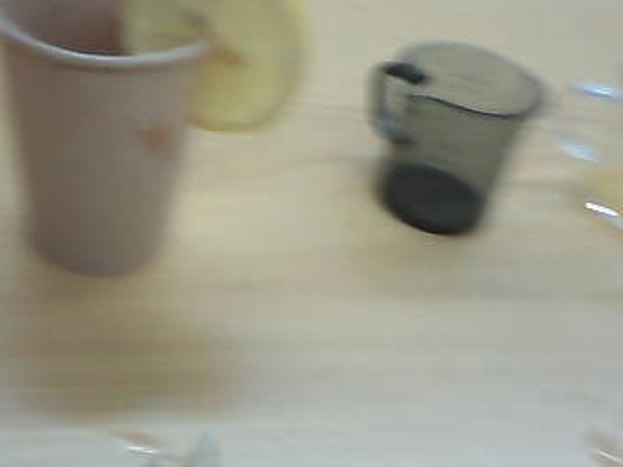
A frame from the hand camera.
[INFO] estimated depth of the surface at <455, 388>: 28 centimeters
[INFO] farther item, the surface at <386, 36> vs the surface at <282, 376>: The surface at <386, 36>
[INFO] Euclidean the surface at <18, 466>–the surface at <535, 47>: 41 centimeters
